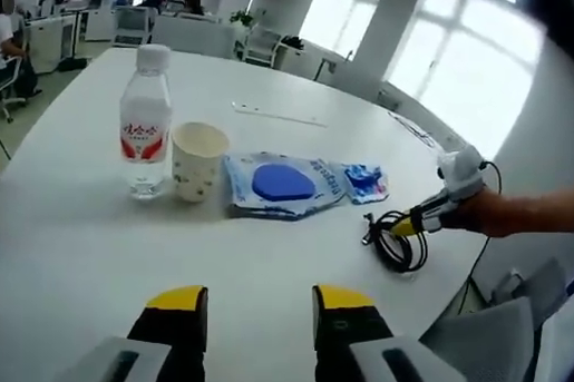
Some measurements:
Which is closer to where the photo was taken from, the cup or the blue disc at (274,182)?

the cup

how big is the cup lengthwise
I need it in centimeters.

approximately 10 centimeters

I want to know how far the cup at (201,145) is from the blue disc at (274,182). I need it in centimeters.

approximately 13 centimeters

